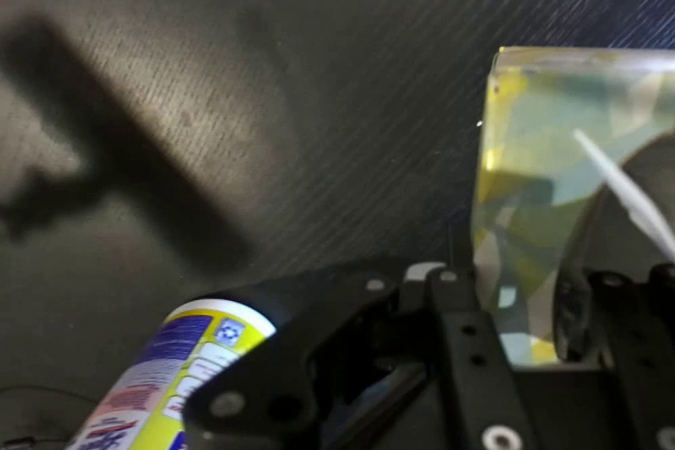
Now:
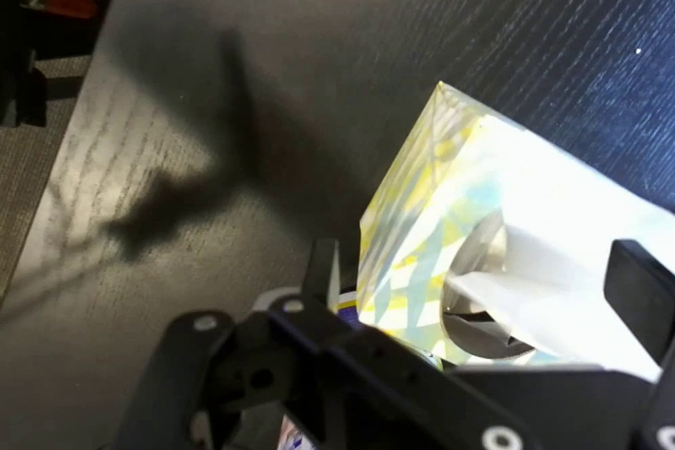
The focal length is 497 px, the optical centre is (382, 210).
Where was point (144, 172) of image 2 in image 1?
[22, 168]
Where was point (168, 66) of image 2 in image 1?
[39, 78]
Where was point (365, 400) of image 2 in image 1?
on the gripper
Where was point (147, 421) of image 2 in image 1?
on the gripper
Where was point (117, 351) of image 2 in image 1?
[8, 314]
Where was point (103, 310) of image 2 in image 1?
out of view
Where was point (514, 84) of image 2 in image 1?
[357, 138]
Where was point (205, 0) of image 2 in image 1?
[68, 23]
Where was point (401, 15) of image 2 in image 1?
[249, 60]
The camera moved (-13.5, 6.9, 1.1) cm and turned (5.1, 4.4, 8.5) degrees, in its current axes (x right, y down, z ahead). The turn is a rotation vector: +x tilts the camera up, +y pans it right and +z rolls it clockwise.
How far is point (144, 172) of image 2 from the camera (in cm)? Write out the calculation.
Match in image 1: (22, 168)
Lens distortion: small
Without the rotation = (22, 168) rotated by (-5.1, -4.4, -8.5) degrees = (-39, 271)
Disparity in x = -39 - 144 = -183 px
Pixels from centre = -39 - 382 = -421 px
Depth = (focal length · move right - pixels from centre · move ahead) / disparity = (497 · (-13.5) - (-421) · 1.1) / (-183) = (-6709.5 - (-463.1)) / (-183) = -6246.4 / (-183) = 34.1 cm
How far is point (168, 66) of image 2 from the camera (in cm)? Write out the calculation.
Match in image 1: (39, 78)
Lens distortion: small
Without the rotation = (39, 78) rotated by (-5.1, -4.4, -8.5) degrees = (-28, 175)
Disparity in x = -28 - 168 = -196 px
Pixels from centre = -28 - 382 = -410 px
Depth = (focal length · move right - pixels from centre · move ahead) / disparity = (497 · (-13.5) - (-410) · 1.1) / (-196) = (-6709.5 - (-451)) / (-196) = -6258.5 / (-196) = 31.9 cm
